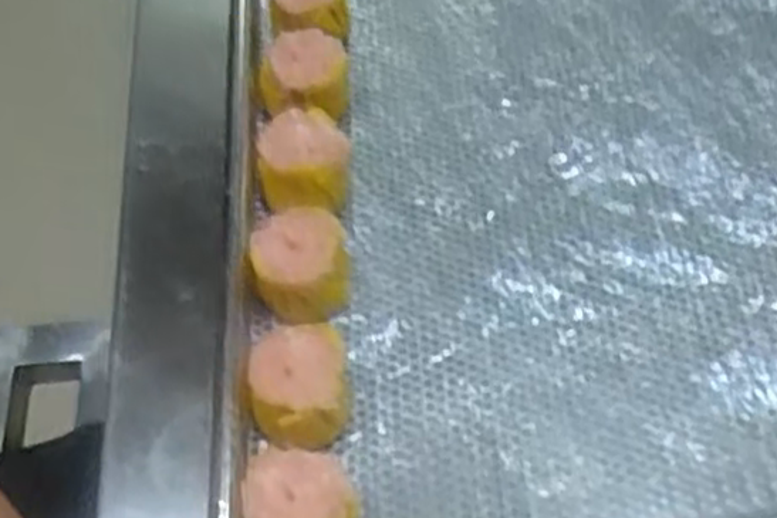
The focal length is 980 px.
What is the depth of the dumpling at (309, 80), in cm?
43.4
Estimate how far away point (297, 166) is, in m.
0.392
